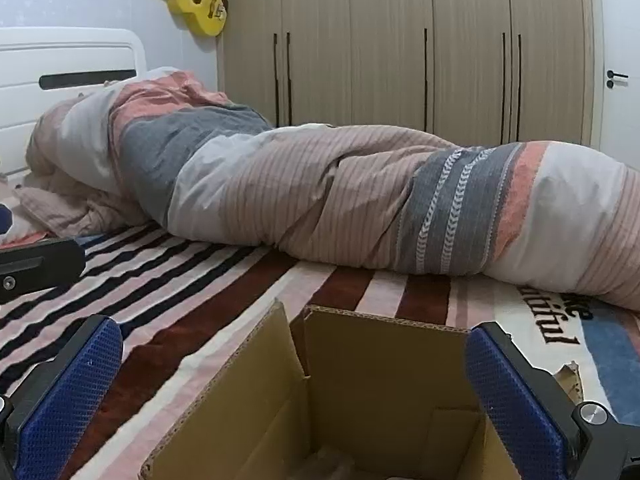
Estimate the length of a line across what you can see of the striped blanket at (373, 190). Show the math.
Real size ≈ 25.7 cm
Edges: (363, 267), (382, 126)
Size in the image = √((382 - 363)² + (267 - 126)²) = 142 px
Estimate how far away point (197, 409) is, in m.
0.178
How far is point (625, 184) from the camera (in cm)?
45.3
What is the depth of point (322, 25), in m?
2.096
